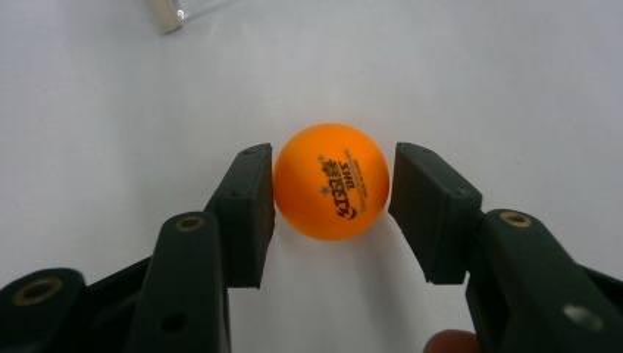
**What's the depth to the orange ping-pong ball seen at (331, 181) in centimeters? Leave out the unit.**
9.2

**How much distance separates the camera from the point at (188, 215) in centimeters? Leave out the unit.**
7.6

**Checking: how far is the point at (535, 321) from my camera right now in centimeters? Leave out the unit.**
5.1

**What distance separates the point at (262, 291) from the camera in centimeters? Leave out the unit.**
12.4

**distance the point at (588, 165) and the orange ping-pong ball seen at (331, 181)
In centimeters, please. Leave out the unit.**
11.3

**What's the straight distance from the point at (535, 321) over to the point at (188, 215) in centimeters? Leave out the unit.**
7.1

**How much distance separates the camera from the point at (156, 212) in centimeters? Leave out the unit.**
13.1

